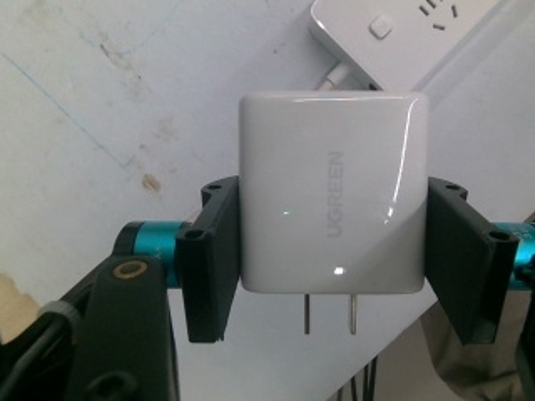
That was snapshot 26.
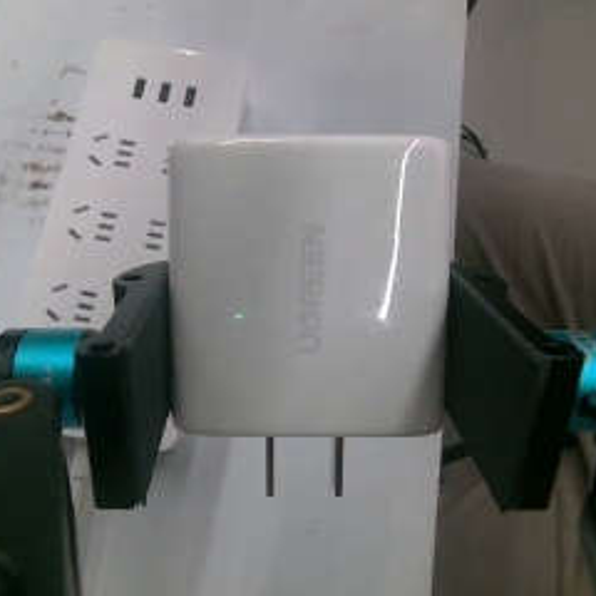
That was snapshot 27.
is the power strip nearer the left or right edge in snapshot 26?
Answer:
right
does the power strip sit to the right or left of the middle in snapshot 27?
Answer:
left
